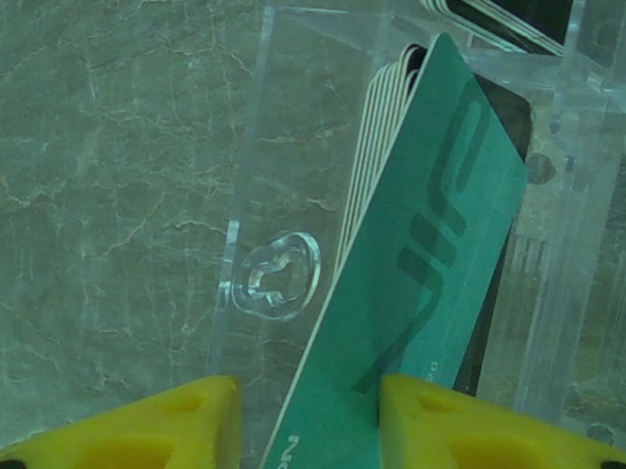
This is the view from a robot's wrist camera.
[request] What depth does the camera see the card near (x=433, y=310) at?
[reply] 4 inches
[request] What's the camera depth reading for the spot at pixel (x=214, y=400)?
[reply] 3 inches
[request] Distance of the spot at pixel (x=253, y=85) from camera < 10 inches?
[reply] yes
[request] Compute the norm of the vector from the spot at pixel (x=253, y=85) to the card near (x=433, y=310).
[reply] 6 inches
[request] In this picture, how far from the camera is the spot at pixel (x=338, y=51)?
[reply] 8 inches
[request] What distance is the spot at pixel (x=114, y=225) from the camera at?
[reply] 10 inches
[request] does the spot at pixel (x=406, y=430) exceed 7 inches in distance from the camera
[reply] no
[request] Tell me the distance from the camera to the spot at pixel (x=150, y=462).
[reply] 3 inches
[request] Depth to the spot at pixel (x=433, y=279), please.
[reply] 4 inches
